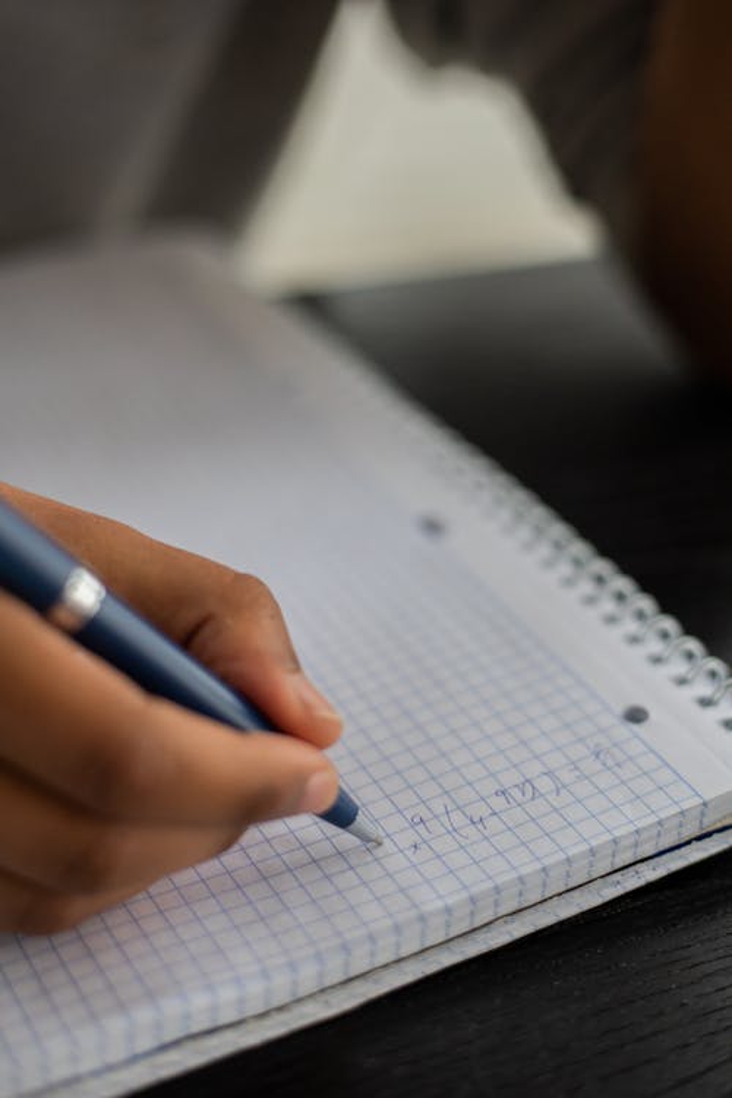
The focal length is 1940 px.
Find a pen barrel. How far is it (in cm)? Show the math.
Location: (179, 680)
Opposite edges: (97, 615), (357, 814)
Span in pixels = √((357 - 97)² + (814 - 615)²) = 327 px
Actual span ≈ 5.9 cm
Depth = focal length · actual span / span in pixels = 1940 · 5.9 / 327 = 35.0 cm
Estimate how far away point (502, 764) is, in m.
0.41
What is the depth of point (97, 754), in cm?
33.2
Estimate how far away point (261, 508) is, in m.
0.52
